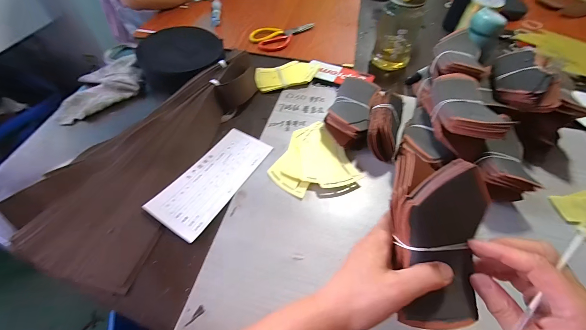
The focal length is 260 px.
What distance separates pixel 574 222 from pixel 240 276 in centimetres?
52.7

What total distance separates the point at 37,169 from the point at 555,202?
3.007 feet

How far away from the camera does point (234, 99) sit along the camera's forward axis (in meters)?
0.53

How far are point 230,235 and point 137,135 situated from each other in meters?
0.24

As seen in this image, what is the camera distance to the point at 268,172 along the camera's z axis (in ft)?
1.44

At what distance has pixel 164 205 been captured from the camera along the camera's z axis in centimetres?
39.0

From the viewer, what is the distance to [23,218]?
1.233 ft

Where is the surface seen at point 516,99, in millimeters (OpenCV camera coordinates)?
(392, -115, 449)

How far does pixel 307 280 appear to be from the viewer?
345 mm

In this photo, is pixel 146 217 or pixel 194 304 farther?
pixel 146 217

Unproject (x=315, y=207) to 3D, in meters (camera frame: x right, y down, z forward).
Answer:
(0.035, 0.068, 0.405)

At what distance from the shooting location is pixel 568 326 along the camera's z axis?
18.7cm

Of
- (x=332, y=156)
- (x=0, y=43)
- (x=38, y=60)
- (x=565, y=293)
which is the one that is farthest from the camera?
(x=38, y=60)

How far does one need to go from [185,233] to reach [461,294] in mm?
337

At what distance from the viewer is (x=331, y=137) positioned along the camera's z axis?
1.577 feet

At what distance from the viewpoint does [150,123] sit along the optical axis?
45.5cm

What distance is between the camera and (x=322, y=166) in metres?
0.44

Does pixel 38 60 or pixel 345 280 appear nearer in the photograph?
pixel 345 280

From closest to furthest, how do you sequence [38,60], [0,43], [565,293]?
[565,293]
[0,43]
[38,60]

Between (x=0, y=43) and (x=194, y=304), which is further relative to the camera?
(x=0, y=43)

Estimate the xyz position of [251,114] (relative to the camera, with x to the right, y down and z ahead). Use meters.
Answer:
(-0.085, -0.104, 0.530)

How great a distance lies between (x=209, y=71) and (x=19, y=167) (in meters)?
0.38

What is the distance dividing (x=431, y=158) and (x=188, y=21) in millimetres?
789
